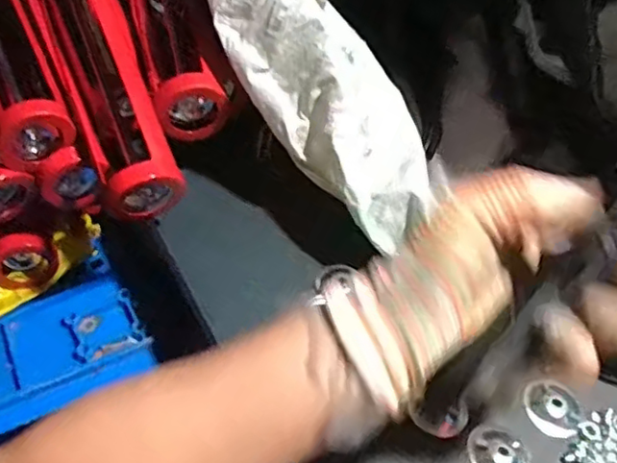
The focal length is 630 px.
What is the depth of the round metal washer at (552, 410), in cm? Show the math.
Opposite edges: (524, 410), (581, 410)
Real size ≈ 3.3 cm
Size in pixels = 581 - 524 = 57 px
Distance = focal length * real size / size in pixels = 630 * 3.3 / 57 = 36.5 cm
